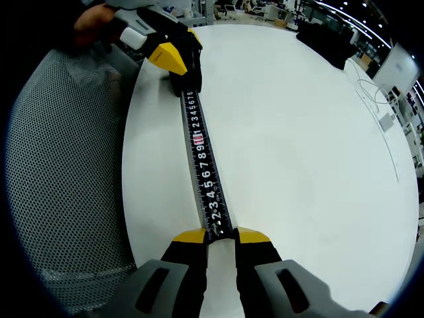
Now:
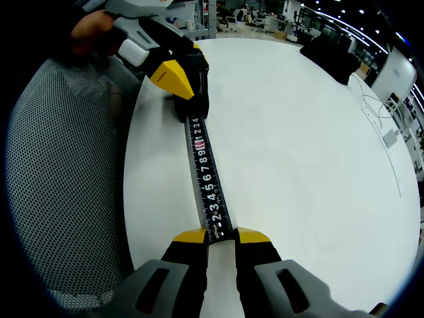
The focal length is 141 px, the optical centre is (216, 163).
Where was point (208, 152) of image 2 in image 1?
[200, 121]
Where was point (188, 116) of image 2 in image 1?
[183, 90]
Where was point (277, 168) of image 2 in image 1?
[267, 137]
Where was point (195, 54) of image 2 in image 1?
[188, 37]
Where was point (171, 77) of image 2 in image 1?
[167, 57]
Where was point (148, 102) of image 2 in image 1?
[146, 83]
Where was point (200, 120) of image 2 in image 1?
[194, 94]
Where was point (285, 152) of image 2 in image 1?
[275, 123]
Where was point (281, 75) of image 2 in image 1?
[275, 58]
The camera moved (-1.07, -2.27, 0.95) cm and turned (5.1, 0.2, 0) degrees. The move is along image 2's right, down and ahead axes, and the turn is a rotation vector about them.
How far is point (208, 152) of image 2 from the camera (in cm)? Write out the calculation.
In image 1: (200, 121)
Lens distortion: small
Corrected for the turn = (200, 121) rotated by (-5.1, -0.2, 0) degrees = (200, 134)
Parallax in y = 134 - 152 = -18 px
Pixels from centre = 134 - 163 = -29 px
Depth = (focal length × move down - pixels from centre × move ahead) / parallax = (141 × (-2.27) - (-29) × 0.95) / (-18) = (-320.07 - (-27.55)) / (-18) = -292.52 / (-18) = 16.3 cm
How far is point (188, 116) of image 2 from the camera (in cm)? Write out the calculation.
In image 1: (183, 90)
Lens distortion: too large to triangulate
Depth by eye ≈ 17.5 cm
